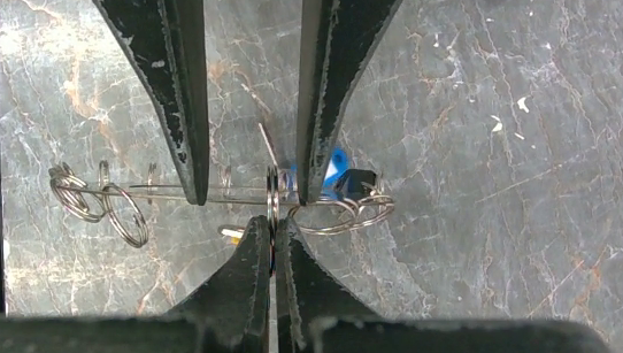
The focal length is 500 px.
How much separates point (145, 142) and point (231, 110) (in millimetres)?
59

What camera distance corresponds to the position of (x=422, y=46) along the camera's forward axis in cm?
34.4

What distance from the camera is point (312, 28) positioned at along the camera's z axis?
0.111 metres

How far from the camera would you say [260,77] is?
0.323 meters

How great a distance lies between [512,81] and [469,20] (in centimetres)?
5.2

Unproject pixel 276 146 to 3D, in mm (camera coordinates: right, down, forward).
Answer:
(-24, -20, 326)

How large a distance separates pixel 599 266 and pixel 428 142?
0.520 ft

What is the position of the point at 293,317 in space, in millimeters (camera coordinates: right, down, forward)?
(-3, 22, 79)

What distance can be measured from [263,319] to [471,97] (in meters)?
0.309

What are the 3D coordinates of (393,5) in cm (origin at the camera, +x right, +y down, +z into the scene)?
(1.6, -3.3, 9.5)

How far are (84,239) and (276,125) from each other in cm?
14.2

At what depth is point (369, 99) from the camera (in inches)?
13.30

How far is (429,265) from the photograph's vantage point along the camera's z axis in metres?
0.348

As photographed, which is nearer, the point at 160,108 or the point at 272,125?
the point at 160,108

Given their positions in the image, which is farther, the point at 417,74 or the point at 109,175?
the point at 417,74

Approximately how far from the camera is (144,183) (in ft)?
1.019

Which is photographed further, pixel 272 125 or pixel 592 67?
pixel 592 67

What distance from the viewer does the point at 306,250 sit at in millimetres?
115

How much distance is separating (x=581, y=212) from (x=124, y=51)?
1.179 ft

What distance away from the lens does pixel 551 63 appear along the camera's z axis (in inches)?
14.28

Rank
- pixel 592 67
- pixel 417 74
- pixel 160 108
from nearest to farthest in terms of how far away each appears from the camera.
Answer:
pixel 160 108
pixel 417 74
pixel 592 67

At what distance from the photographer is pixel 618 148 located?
0.374 metres

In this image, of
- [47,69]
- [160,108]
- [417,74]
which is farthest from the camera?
[417,74]
